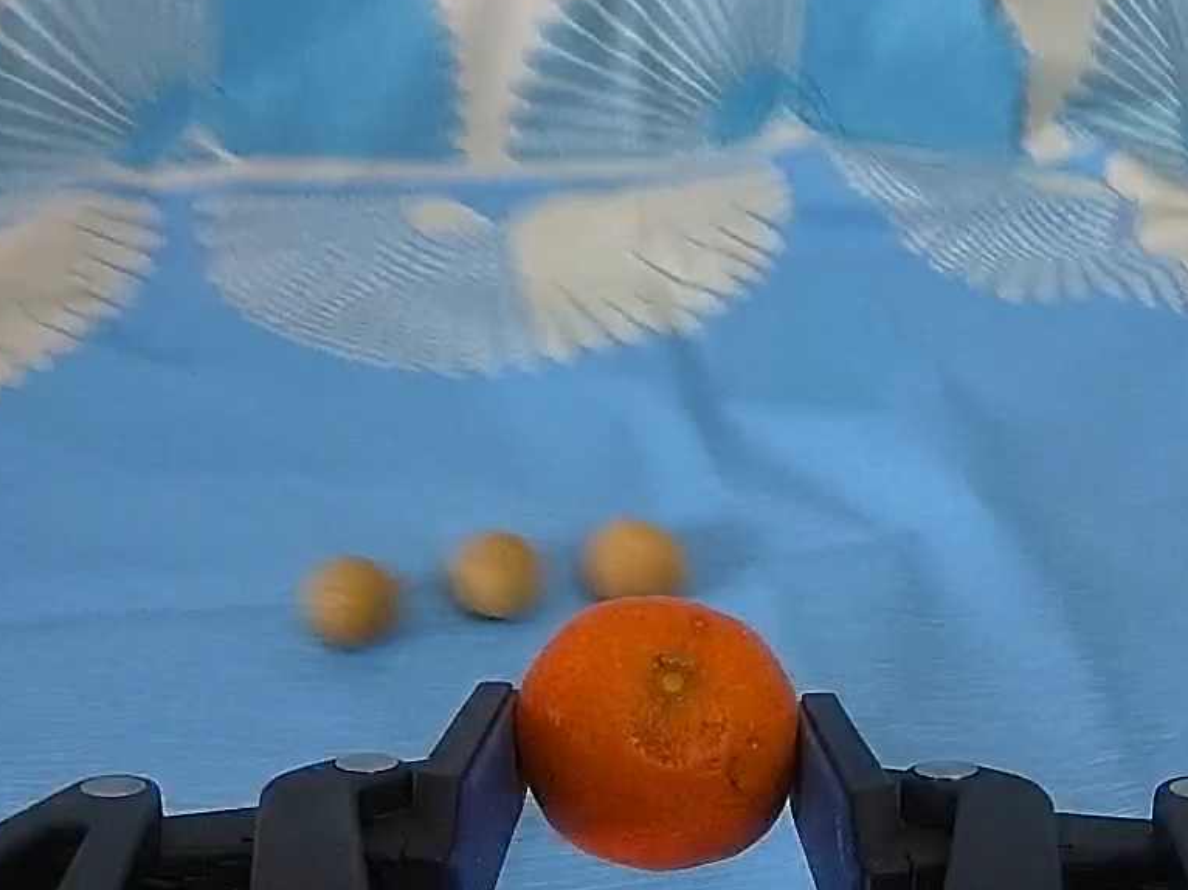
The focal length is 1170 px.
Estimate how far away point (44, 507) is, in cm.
36.3
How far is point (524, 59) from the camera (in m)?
0.53
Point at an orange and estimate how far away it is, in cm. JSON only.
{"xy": [655, 729], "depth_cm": 12.3}
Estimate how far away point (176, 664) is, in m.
0.31
